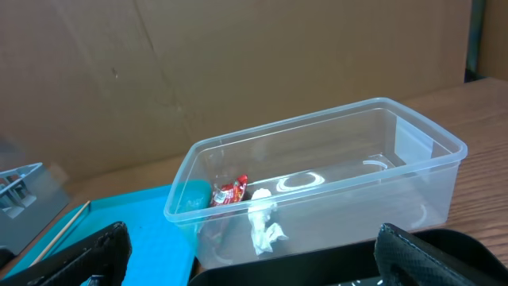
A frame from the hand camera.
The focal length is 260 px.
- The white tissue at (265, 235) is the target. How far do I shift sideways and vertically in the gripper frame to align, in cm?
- 1.4 centimeters right; 14.4 centimeters down
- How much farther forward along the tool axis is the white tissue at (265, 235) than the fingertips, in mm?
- 147 millimeters
